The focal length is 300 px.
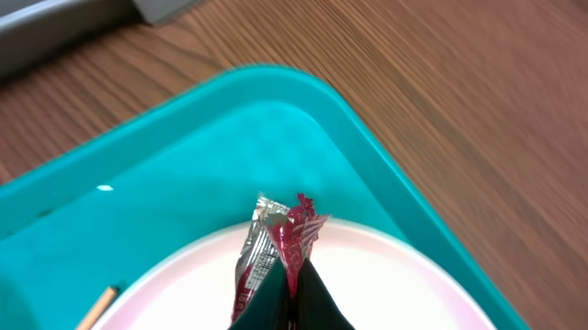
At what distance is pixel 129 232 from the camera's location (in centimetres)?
14.0

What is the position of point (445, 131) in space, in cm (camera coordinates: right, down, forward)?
(9.2, -1.9, 17.7)

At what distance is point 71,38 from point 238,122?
4.13 inches

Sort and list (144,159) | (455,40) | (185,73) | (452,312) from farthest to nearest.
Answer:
(455,40)
(185,73)
(144,159)
(452,312)

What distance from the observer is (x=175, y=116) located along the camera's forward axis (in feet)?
0.495

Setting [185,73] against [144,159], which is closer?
[144,159]

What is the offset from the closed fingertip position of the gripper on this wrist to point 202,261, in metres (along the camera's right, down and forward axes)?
(-0.038, 0.007, 0.032)

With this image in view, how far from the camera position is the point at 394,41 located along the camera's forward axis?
0.195 m

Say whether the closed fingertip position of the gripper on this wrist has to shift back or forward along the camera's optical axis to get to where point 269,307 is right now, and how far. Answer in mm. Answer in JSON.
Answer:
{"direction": "back", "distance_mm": 33}

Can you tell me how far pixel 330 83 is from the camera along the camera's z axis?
0.180 meters

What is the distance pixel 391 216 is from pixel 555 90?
0.490ft

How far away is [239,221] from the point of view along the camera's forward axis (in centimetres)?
14.7

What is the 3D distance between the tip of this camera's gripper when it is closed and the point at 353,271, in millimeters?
52

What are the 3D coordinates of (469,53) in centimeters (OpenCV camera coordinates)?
(11.9, -7.4, 19.8)

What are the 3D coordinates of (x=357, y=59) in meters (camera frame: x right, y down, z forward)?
(0.042, -0.066, 0.187)

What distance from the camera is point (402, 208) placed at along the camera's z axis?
15.1 centimetres

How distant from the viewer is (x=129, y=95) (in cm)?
16.5

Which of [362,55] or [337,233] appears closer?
[337,233]

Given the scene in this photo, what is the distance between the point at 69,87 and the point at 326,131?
0.144 m

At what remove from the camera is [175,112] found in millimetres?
150

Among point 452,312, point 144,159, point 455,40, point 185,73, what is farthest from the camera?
point 455,40

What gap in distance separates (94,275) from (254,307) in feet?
0.361

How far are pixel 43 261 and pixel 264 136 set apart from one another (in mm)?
117

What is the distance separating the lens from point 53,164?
0.446 ft

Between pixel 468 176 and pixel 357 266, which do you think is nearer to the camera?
pixel 357 266

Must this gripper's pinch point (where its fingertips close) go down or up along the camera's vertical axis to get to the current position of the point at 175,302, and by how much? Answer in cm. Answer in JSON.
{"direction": "down", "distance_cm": 2.3}

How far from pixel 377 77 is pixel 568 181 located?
0.420 ft
